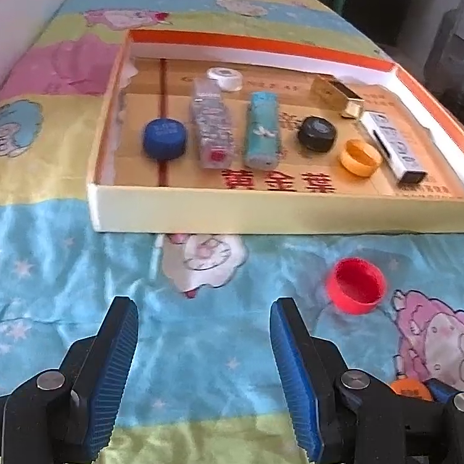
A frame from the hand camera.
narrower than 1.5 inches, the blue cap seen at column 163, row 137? Yes.
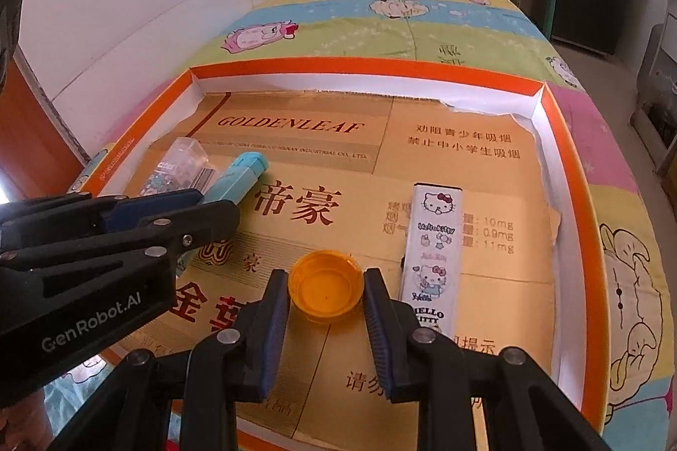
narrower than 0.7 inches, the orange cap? No.
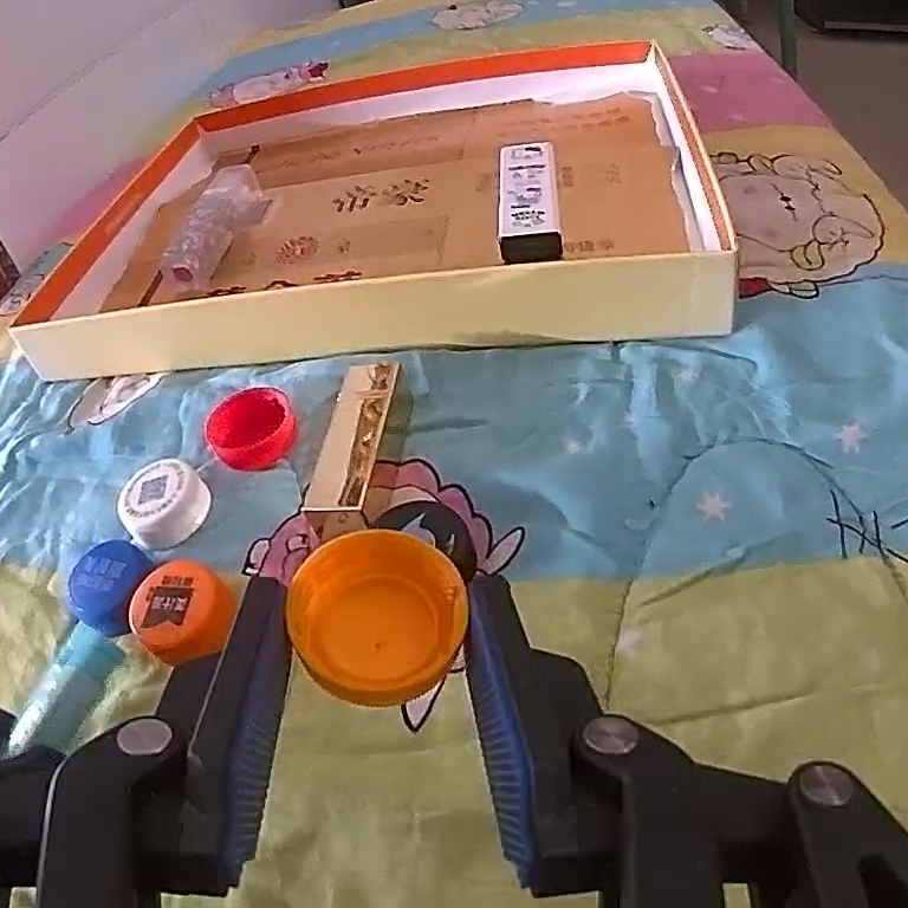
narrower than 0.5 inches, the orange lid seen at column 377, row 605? No.
